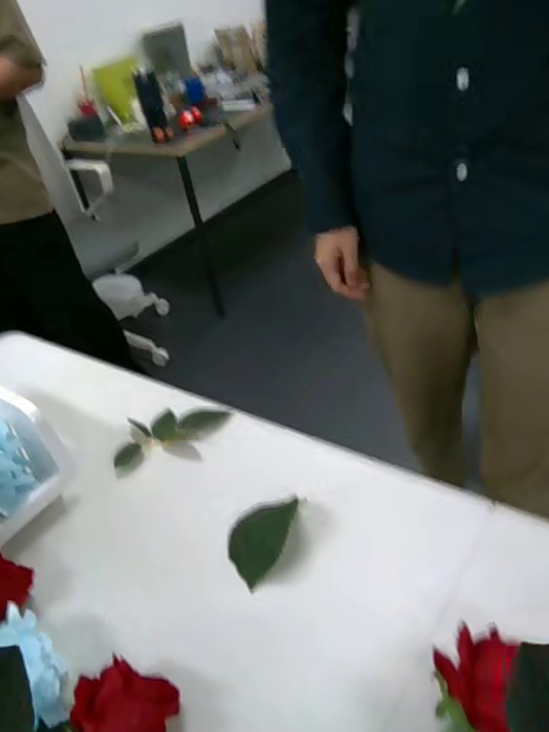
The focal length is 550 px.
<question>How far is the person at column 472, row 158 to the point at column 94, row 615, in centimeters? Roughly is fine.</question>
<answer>I'd say 59 centimeters.</answer>
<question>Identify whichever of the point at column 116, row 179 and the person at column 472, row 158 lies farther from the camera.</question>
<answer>The point at column 116, row 179 is the farther one.</answer>
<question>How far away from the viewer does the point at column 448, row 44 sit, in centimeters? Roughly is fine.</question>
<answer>51 centimeters.</answer>
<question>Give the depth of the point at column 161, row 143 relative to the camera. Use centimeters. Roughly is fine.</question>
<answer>It's roughly 194 centimeters from the lens.</answer>
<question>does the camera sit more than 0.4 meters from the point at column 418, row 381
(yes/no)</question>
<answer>yes</answer>
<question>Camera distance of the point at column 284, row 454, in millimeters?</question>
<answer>Roughly 630 millimeters from the viewpoint.</answer>
